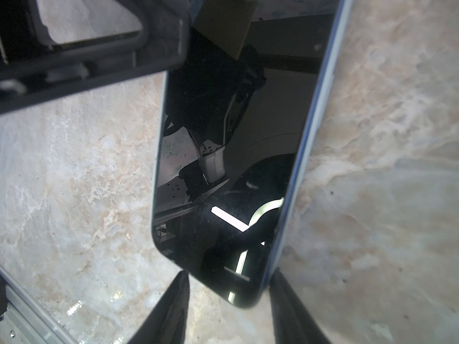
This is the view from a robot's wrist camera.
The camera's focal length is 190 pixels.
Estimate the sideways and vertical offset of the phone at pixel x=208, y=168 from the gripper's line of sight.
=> Left by 1.0 cm; up by 4.3 cm
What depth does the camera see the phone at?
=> Roughly 10.3 cm
